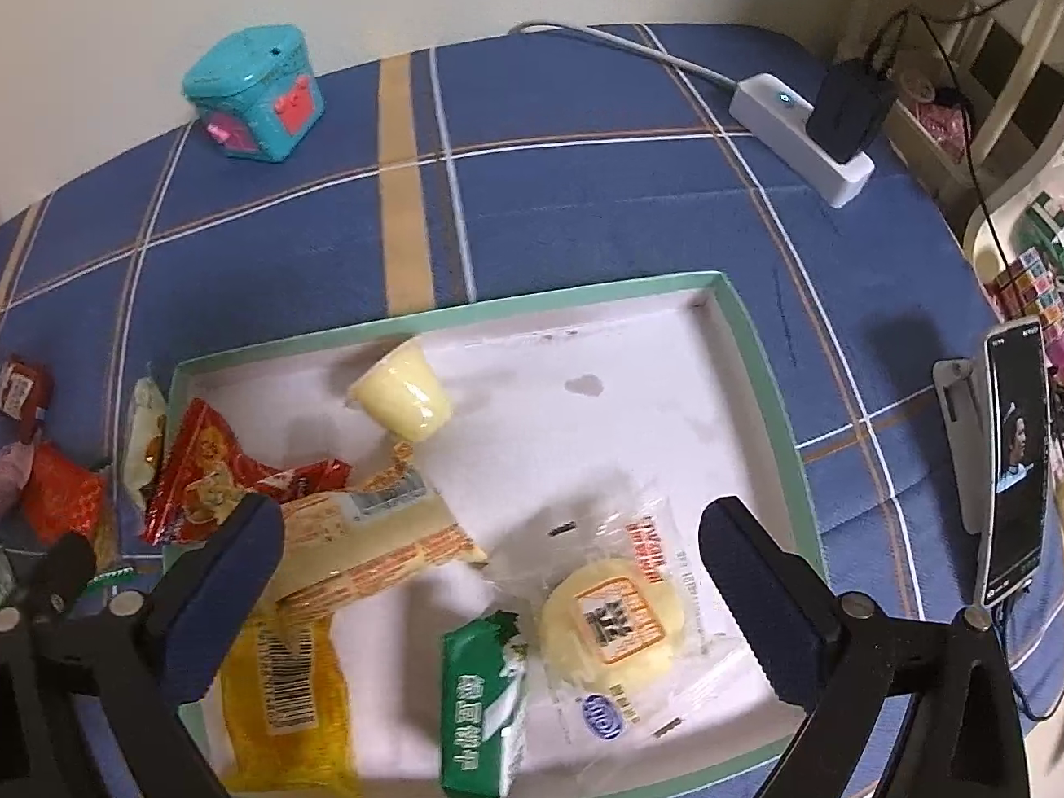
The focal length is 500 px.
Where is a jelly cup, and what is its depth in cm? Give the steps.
Position in the image: (402, 401)
Edge pixels: (377, 361), (436, 431)
Apparent span = √((436 − 377)² + (431 − 361)²) = 92 px
True span ≈ 4.2 cm
Distance = focal length × true span ÷ apparent span = 500 × 4.2 ÷ 92 = 22.8 cm
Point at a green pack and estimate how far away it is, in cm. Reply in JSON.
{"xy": [483, 714], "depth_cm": 14.6}
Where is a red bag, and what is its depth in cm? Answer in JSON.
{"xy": [210, 478], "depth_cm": 18.8}
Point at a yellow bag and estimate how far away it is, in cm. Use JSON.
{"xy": [283, 706], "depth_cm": 15.0}
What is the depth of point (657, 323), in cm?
25.5
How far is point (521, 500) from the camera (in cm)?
22.2
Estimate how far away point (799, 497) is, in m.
0.186
